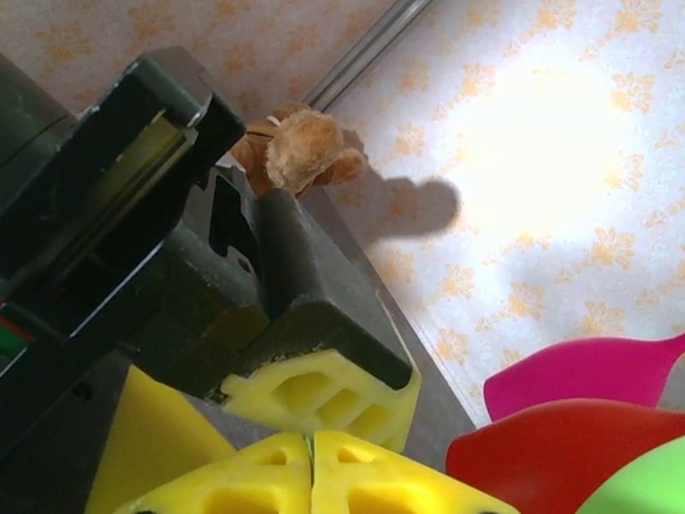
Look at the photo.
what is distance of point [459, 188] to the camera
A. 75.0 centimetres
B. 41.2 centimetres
A
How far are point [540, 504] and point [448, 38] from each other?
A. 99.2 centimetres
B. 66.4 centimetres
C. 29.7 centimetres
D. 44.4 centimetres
B
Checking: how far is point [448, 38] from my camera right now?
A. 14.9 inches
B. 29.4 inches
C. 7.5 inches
B
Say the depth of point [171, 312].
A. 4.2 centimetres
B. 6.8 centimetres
B
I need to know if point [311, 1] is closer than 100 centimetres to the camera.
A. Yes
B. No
A
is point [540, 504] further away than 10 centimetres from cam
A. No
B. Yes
B
